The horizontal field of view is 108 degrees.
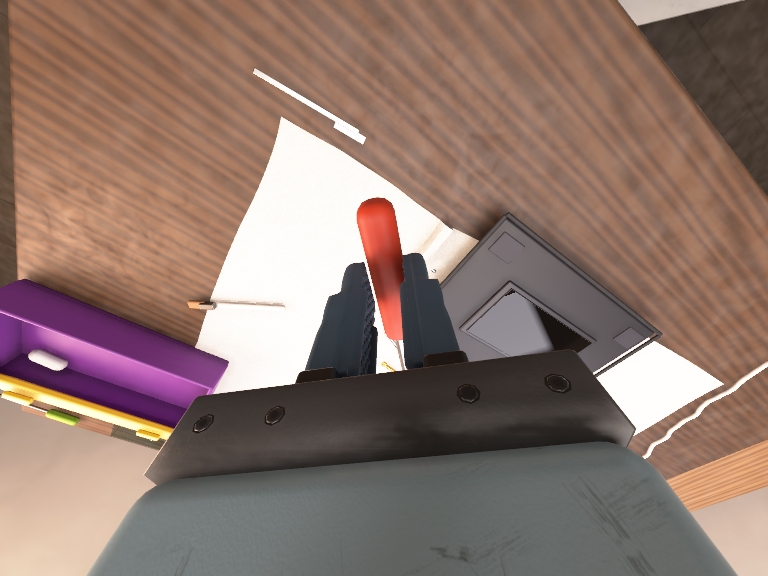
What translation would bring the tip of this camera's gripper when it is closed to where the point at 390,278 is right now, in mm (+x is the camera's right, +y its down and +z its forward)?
(1, -1, -3)

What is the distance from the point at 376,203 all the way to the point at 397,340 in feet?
0.289

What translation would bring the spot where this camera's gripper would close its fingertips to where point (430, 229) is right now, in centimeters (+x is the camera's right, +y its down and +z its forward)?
(8.1, -10.1, 34.6)

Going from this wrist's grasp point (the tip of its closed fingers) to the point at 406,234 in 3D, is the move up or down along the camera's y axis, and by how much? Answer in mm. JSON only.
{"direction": "up", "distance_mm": 93}

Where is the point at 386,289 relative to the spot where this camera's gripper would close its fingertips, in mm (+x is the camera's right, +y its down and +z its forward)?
(-1, 5, 1)

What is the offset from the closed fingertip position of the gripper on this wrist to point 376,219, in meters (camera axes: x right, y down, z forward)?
(-0.006, -0.029, -0.020)

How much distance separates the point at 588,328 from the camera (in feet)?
1.867

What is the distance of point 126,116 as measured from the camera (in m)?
0.415

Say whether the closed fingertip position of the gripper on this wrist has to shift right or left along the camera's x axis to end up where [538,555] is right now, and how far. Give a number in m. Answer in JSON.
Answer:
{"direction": "right", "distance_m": 0.018}

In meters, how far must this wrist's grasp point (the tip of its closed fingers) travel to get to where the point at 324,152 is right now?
0.364

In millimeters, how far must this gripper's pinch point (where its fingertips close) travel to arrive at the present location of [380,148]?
352

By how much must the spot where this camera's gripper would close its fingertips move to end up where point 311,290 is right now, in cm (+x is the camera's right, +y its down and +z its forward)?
(-15.1, 0.9, 41.9)

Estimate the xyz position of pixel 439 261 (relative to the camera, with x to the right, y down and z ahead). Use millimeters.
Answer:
(105, -50, 527)

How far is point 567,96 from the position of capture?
15.62 inches

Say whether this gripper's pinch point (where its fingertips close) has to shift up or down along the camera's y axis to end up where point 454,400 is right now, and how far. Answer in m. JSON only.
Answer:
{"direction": "down", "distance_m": 0.028}

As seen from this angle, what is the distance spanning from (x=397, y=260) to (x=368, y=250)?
0.64 inches

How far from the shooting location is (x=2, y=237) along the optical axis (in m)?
1.290

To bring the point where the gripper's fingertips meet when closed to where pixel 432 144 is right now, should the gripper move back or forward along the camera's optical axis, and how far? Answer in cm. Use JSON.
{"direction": "forward", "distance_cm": 27.7}

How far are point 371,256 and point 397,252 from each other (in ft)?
0.045

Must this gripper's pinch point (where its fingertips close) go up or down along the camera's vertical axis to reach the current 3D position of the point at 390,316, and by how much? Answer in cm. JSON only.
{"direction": "down", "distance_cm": 2.1}
